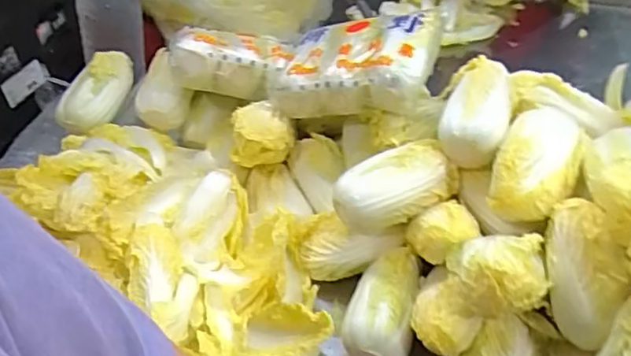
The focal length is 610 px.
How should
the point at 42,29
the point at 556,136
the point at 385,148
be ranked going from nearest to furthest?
1. the point at 556,136
2. the point at 385,148
3. the point at 42,29

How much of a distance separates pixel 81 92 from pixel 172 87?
4.68 inches

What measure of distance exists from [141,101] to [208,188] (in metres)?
0.181

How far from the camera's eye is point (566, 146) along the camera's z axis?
0.604 metres

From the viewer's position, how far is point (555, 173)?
1.897 feet

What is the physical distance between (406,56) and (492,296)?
28.6 cm

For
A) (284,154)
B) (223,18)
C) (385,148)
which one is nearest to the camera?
(385,148)

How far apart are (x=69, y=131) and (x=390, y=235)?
0.436 metres

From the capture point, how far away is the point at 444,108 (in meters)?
0.679

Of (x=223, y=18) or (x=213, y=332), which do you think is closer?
(x=213, y=332)

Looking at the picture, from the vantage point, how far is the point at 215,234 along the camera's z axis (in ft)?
2.274

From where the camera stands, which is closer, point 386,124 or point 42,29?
point 386,124

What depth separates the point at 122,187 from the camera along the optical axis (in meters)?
0.678

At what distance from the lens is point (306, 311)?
0.626 m

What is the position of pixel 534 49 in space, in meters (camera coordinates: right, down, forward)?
(0.418, -0.245, 1.161)

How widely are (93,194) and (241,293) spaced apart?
0.199 metres

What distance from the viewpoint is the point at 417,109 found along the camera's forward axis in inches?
27.75

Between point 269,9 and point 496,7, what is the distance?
51.5cm

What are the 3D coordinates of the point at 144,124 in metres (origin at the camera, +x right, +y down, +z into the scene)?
(-0.227, -0.072, 0.807)

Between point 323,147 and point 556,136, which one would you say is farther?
point 323,147

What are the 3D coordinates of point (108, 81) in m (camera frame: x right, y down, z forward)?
(-0.271, -0.127, 0.799)

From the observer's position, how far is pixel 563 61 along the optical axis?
1.170m

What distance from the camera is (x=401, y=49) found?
26.50 inches
